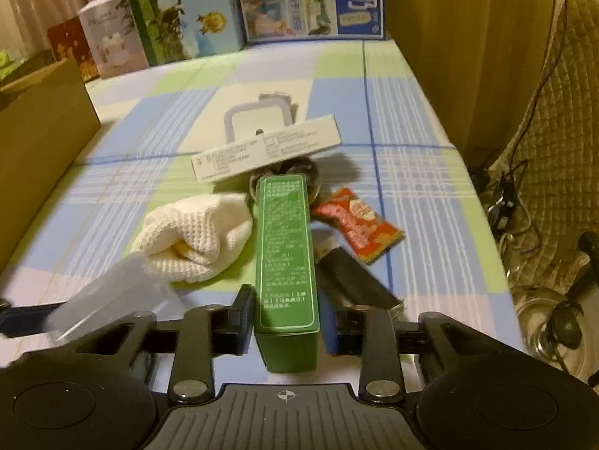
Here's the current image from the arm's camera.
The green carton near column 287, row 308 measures 1.1 inches across.
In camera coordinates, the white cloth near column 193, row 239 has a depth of 8.6 inches.
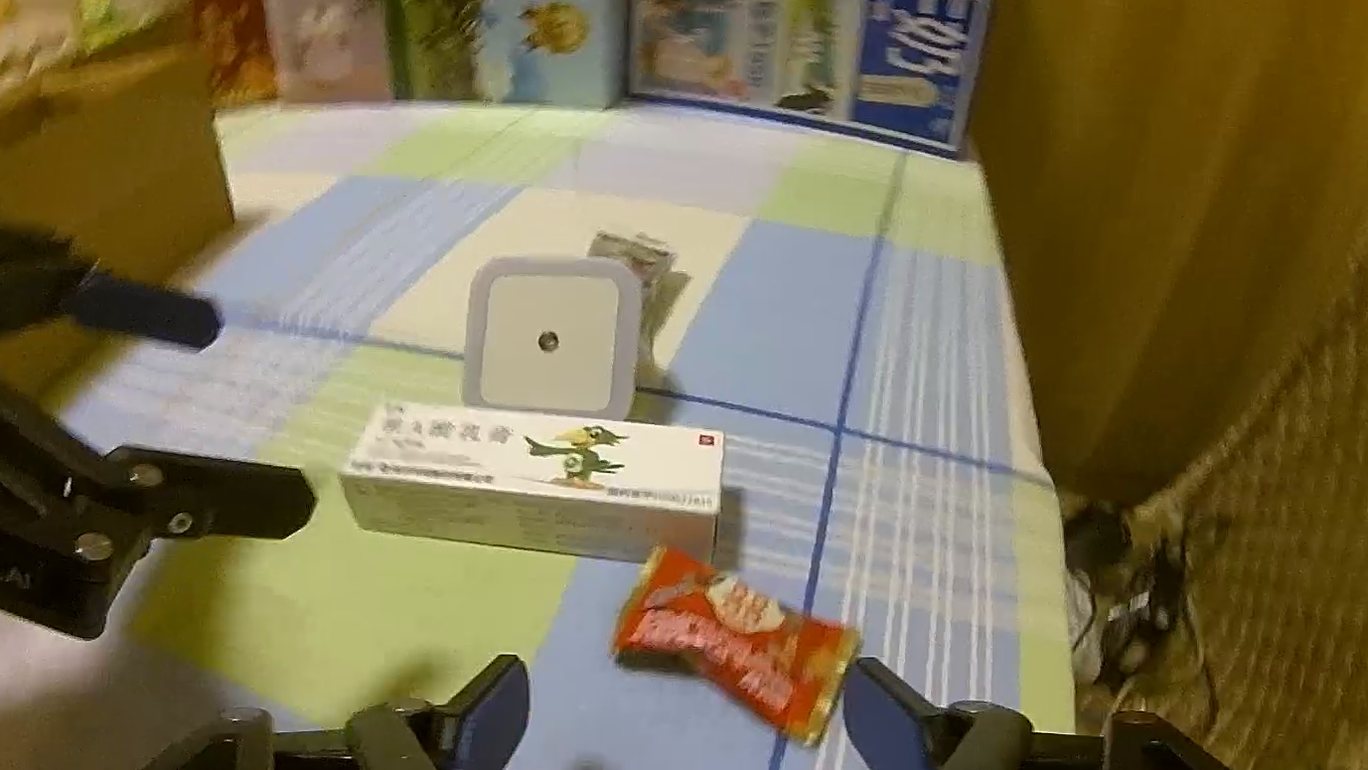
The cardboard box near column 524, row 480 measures 1.8 inches across.
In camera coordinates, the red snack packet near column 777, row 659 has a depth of 8.1 inches.
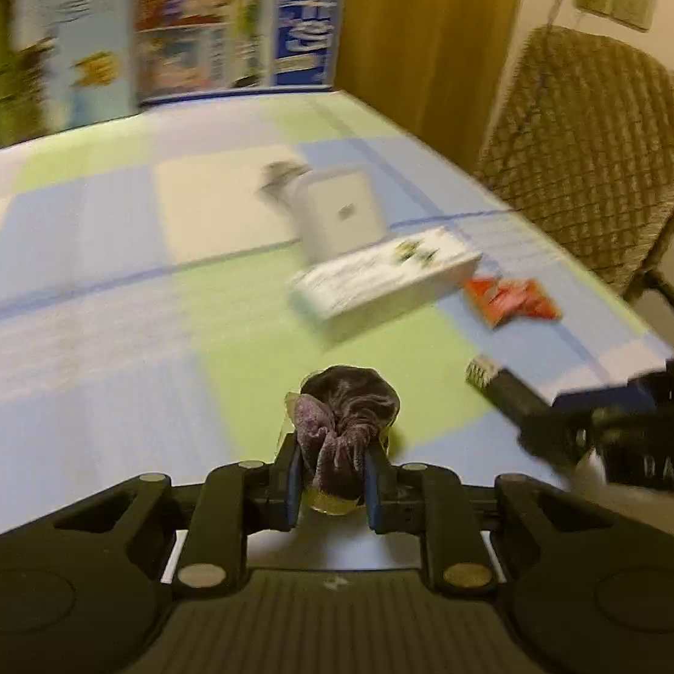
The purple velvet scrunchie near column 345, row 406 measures 1.1 inches across.
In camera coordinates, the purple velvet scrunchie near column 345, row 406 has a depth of 6.0 inches.
